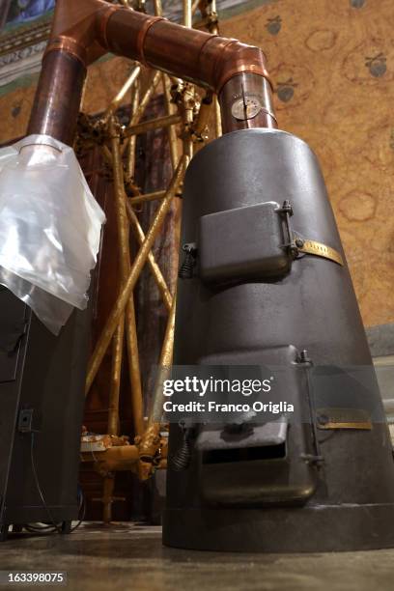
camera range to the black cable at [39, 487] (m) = 1.79
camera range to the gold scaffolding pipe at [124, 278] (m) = 2.53
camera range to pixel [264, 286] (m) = 1.58
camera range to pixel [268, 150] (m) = 1.72
